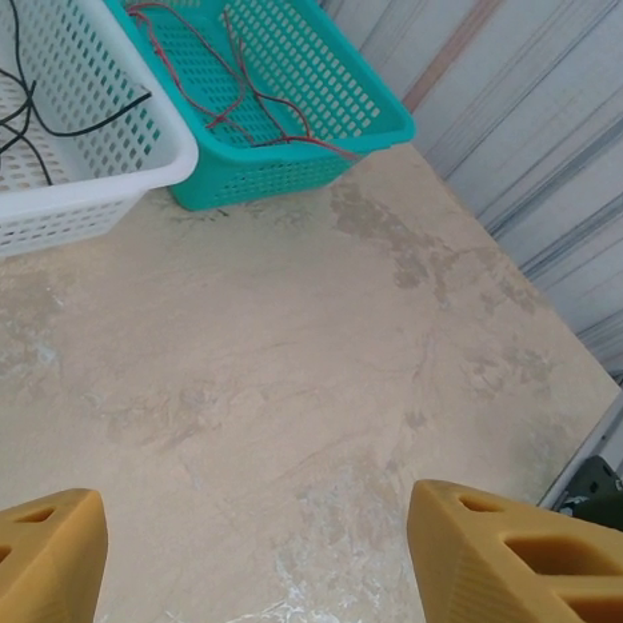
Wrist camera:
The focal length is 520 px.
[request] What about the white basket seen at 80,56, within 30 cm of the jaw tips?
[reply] no
